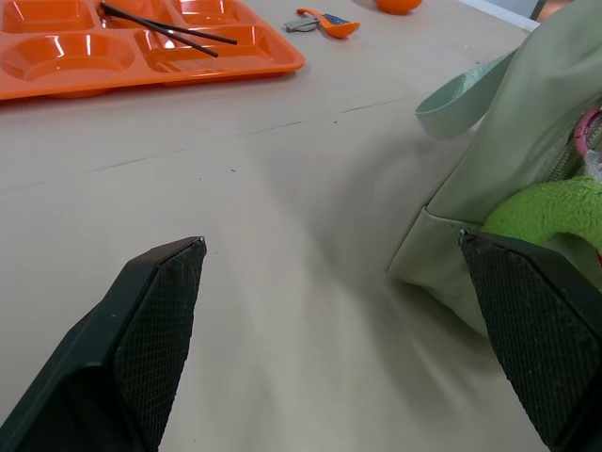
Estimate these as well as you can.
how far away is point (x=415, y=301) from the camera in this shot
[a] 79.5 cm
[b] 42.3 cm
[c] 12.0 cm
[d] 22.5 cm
[d]
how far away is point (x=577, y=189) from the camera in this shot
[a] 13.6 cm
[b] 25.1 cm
[a]
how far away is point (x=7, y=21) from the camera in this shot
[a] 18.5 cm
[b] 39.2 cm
[b]
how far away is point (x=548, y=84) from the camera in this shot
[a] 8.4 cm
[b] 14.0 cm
[b]
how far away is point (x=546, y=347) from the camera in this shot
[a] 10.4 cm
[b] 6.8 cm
[b]
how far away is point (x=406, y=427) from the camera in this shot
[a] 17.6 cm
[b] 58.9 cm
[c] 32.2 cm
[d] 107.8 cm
[a]
